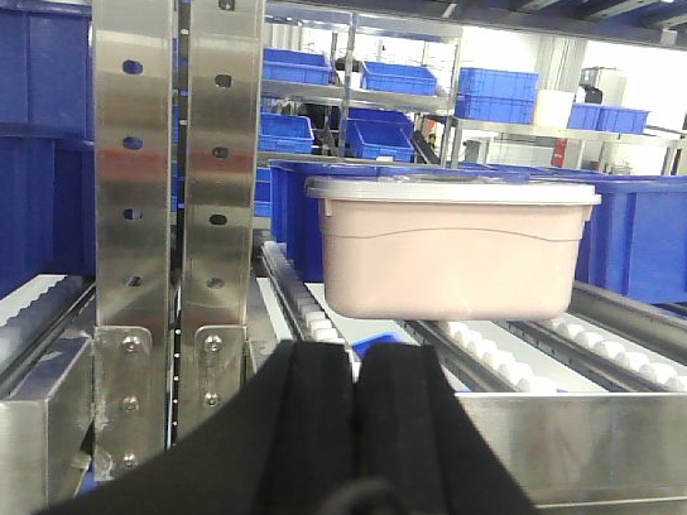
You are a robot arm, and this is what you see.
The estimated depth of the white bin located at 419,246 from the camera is 65.4 centimetres.
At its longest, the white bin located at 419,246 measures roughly 28.2 centimetres.
